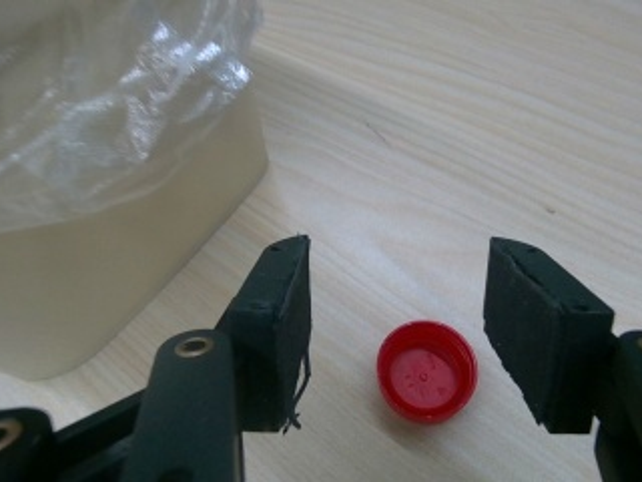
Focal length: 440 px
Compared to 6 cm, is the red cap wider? no
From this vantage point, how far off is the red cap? 15.0 cm
